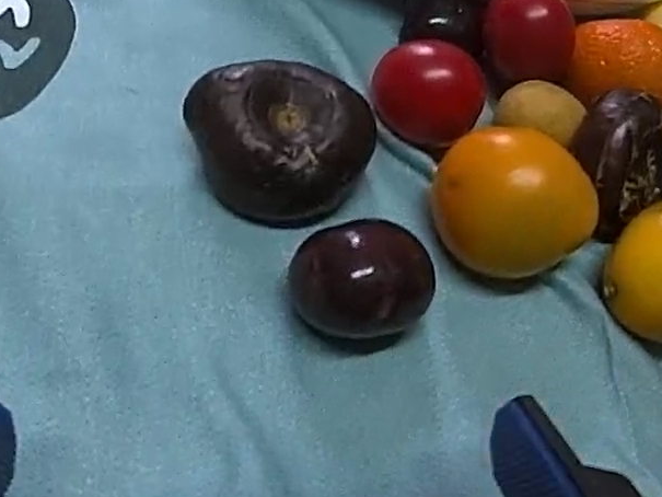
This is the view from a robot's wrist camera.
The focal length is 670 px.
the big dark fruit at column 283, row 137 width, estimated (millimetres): 46
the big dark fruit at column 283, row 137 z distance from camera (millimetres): 164
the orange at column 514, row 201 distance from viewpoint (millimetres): 149
